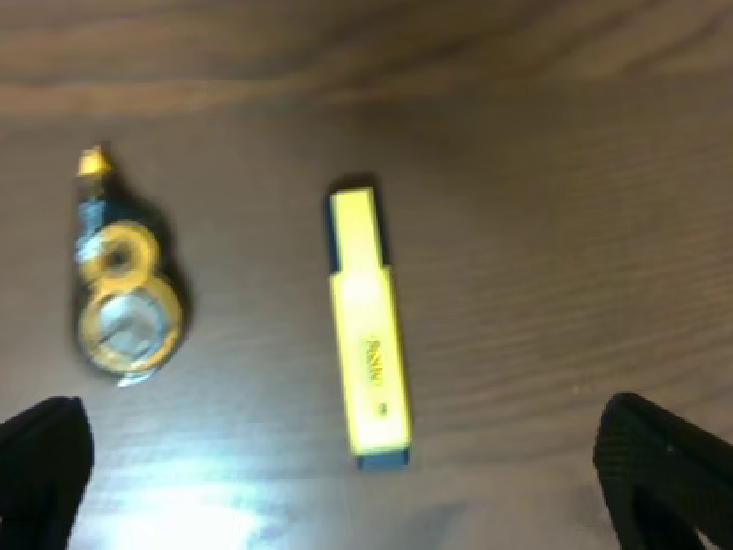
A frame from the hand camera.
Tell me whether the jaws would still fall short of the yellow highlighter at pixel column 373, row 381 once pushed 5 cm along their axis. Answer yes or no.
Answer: yes
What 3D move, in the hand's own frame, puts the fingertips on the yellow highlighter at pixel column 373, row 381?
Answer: You'd move 1.3 cm to the right, 8.5 cm down and 11.9 cm forward.
